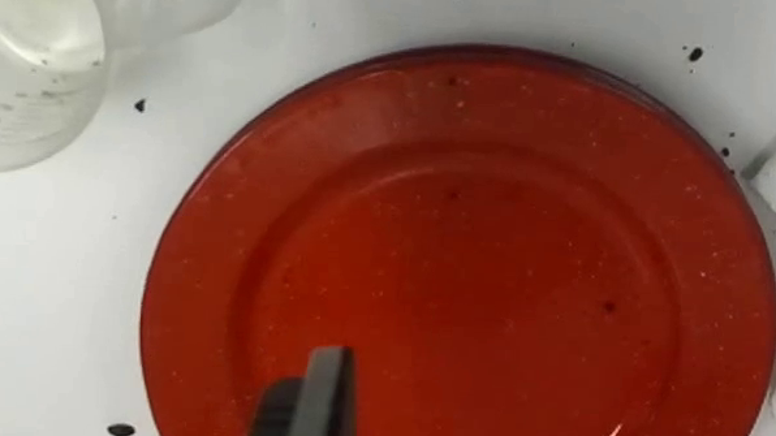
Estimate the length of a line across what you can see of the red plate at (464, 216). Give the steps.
Real size ≈ 25.1 cm
Edges: (174, 217), (765, 384)
Apparent size = √((765 - 174)² + (384 - 217)²) = 614 px
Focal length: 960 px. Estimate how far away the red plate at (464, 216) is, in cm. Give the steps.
Distance = focal length × real size / apparent size = 960 × 25.1 / 614 = 39.2 cm
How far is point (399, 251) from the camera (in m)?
0.389
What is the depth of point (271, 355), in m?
0.410
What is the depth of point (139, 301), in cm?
40.8
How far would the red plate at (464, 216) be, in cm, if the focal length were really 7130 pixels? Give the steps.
Distance = focal length × real size / apparent size = 7130 × 25.1 / 614 = 291.5 cm
